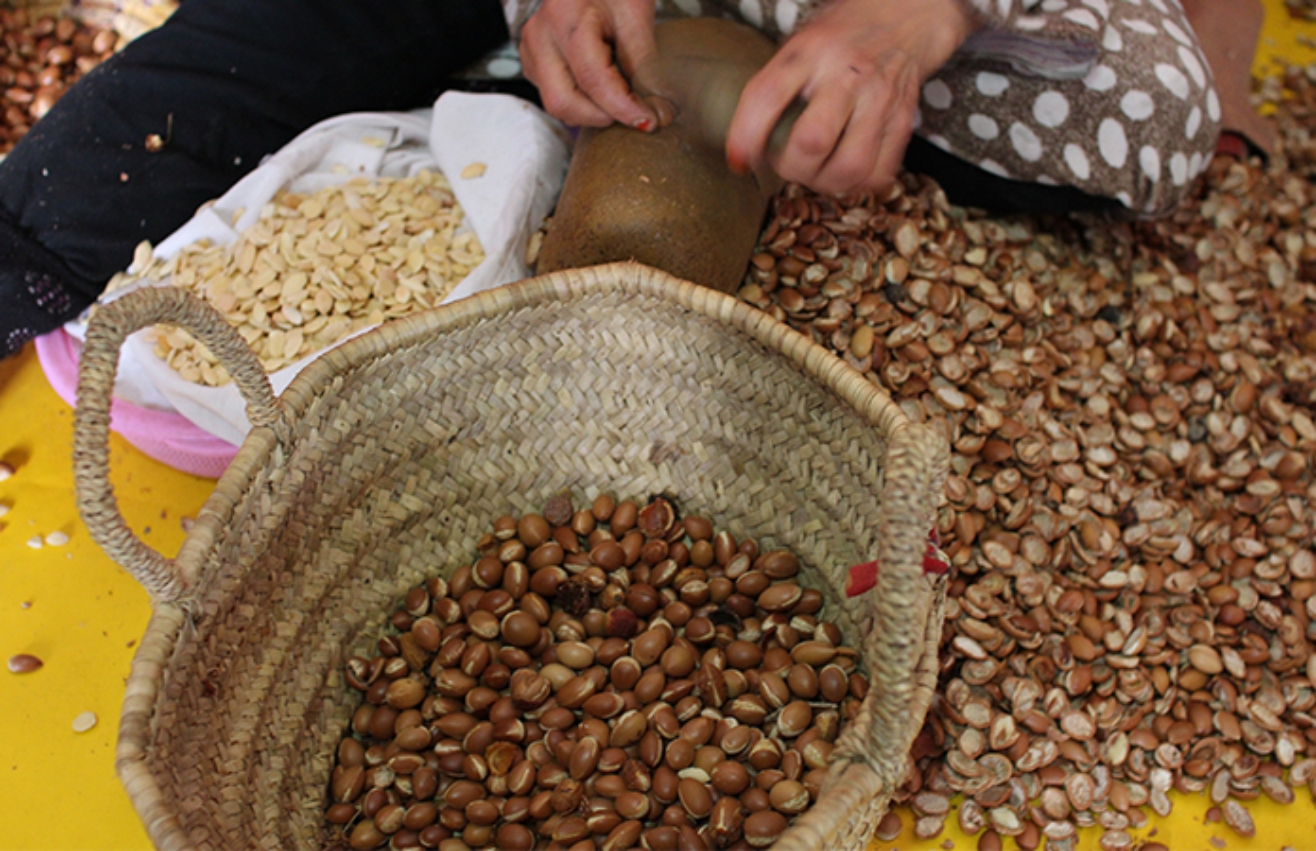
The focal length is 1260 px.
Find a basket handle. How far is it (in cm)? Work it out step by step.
Pixel: (101, 398)
Endpoints: (112, 556), (176, 288)
Size in pixels = sqrt((176 - 112)^2 + (556 - 288)^2) = 276 px
True size ≈ 11.1 cm
Depth = focal length * true size / size in pixels = 1260 * 11.1 / 276 = 50.7 cm
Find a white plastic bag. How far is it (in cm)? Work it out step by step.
Pixel: (373, 154)
Endpoints: (120, 365), (547, 116)
Size in pixels = sqrt((547 - 120)^2 + (365 - 116)^2) = 494 px
True size ≈ 32.7 cm
Depth = focal length * true size / size in pixels = 1260 * 32.7 / 494 = 83.4 cm
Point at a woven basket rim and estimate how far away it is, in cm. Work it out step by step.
Pixel: (539, 295)
Endpoints: (250, 432), (885, 392)
Size in pixels = sqrt((885 - 250)^2 + (432 - 392)^2) = 636 px
True size ≈ 32.1 cm
Depth = focal length * true size / size in pixels = 1260 * 32.1 / 636 = 63.6 cm
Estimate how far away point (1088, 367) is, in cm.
82.2
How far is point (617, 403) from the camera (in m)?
0.72
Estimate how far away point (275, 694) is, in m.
0.63
